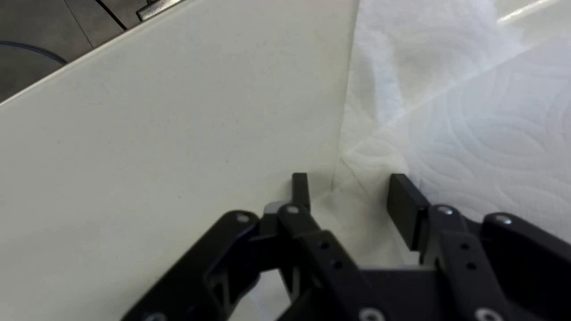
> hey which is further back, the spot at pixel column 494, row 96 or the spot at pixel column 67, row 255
The spot at pixel column 67, row 255, it's more distant.
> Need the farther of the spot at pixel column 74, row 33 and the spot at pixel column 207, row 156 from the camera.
That's the spot at pixel column 74, row 33.
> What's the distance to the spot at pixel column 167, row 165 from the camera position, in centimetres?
Looks like 17.5 cm.
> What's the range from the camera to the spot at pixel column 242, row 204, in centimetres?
It's 18.0 cm away.
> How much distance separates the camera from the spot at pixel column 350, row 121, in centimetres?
Roughly 16.4 cm.
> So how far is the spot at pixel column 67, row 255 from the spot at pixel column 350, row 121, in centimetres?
Straight line: 18.2 cm.
